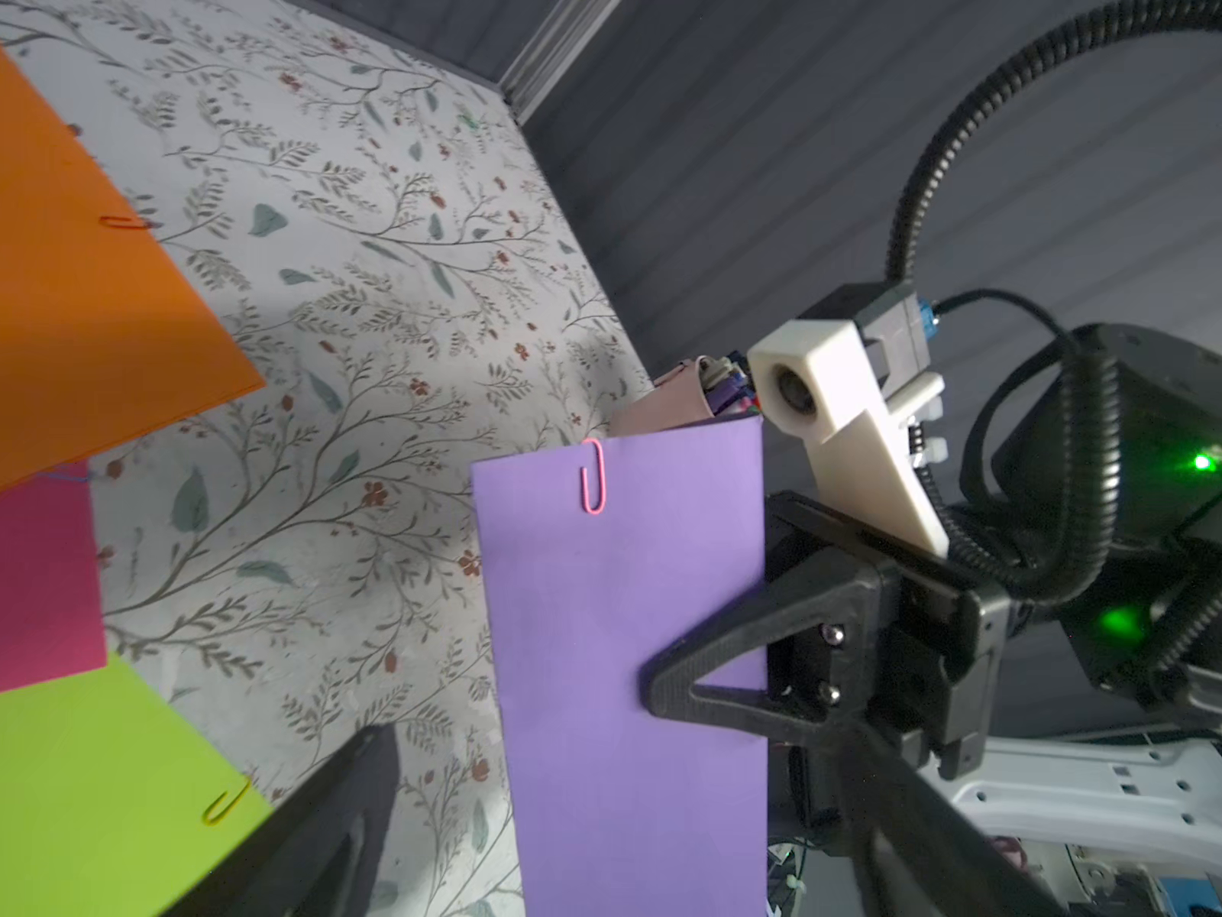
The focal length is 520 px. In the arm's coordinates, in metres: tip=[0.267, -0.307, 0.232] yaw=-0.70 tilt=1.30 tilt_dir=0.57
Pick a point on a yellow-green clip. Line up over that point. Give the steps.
Yellow-green clip: at (224, 805)
Spot straight below the gripper: (218, 843)
Error right in the image ≈ -0.002 m
Error up in the image ≈ 0.012 m
Image right, in the arm's axes = (cos(yaw), sin(yaw)) = (cos(-0.70), sin(-0.70)) = (0.765, -0.644)
Image up, in the arm's axes = (-sin(yaw), cos(yaw)) = (0.644, 0.765)
Move = error right · image right + error up · image up = -0.002 · (0.765, -0.644) + 0.012 · (0.644, 0.765) = (0.006, 0.010) m
New position = tip + move = (0.267, -0.307) + (0.006, 0.010) = (0.273, -0.297) m
Length of the move = √(0.006² + 0.010²) = 0.012 m
Already lined up (within 0.02 m)? 0.012 < 0.02, so yes
